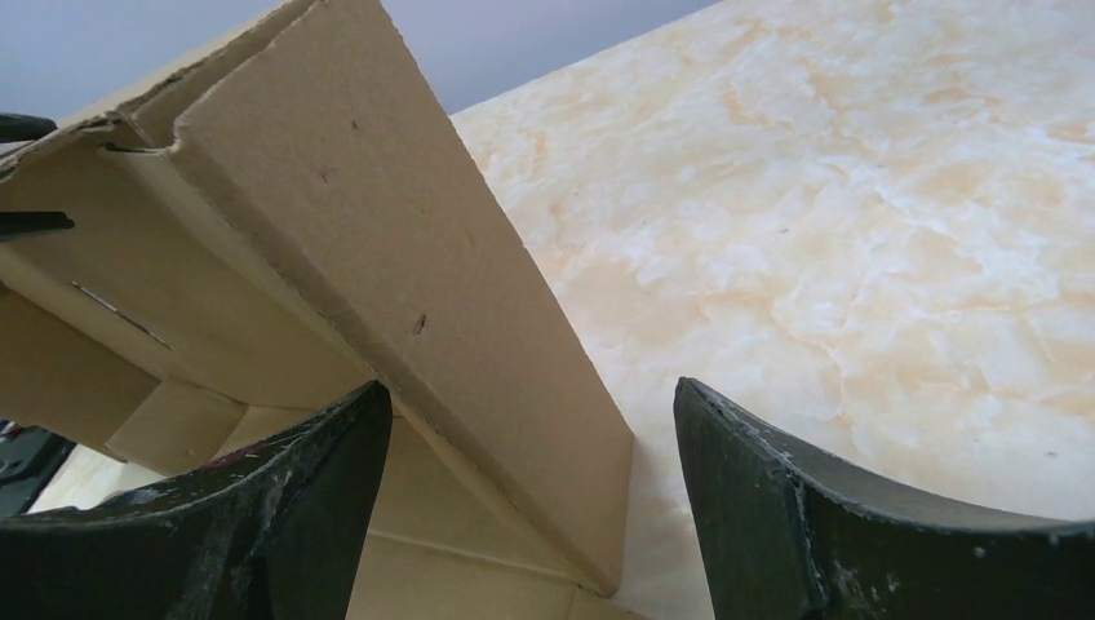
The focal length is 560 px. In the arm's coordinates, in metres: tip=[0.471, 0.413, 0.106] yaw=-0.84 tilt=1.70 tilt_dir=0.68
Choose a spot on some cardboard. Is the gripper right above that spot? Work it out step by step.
Cardboard: pixel (291, 261)
Where the gripper would land: (533, 390)
Gap right in the picture ≈ -0.010 m
Gap up in the picture ≈ -0.030 m (as if seen from straight overhead; perspective puts the point's pixel above the landing spot)
Picture right, in the arm's axes = (cos(yaw), sin(yaw)) = (cos(-0.84), sin(-0.84)) = (0.667, -0.745)
Picture up, in the arm's axes = (-sin(yaw), cos(yaw)) = (0.745, 0.667)
Move = gap right · picture right + gap up · picture up = -0.010 · (0.667, -0.745) + (-0.030) · (0.745, 0.667) = (-0.029, -0.013) m
New position = tip + move = (0.471, 0.413) + (-0.029, -0.013) = (0.442, 0.400) m
Length of the move = √((-0.029)² + (-0.013)²) = 0.032 m
Lined up (within 0.02 m)? 0.032 ≥ 0.02, so no
